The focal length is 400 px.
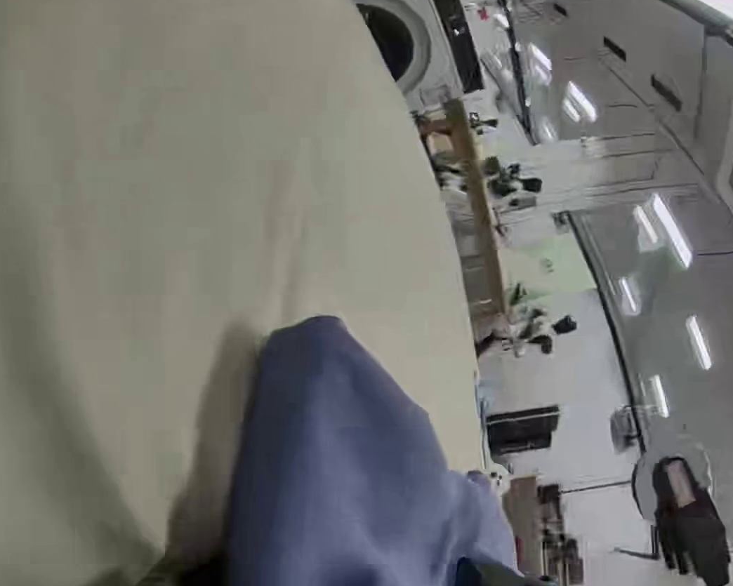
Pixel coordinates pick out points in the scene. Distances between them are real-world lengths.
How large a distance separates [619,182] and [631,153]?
0.61 meters

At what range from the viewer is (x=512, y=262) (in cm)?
549.2

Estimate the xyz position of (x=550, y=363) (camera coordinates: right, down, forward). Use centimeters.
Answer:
(240.6, 82.8, 481.8)

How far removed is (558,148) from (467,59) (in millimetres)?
6327

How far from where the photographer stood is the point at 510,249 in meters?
5.66

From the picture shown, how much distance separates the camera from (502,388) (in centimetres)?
485.5

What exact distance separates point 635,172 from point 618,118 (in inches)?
50.85

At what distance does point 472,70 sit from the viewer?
1.29 metres

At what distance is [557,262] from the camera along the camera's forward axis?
531.3cm

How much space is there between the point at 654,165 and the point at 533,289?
3885 millimetres

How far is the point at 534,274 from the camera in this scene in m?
5.28

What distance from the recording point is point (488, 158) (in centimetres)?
559.7

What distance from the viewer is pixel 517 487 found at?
3.25m

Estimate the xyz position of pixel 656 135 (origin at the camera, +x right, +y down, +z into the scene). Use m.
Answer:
(5.164, -3.155, 5.817)

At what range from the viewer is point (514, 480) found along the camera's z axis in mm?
3288

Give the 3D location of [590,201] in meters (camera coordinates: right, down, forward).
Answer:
(4.066, -1.857, 6.661)
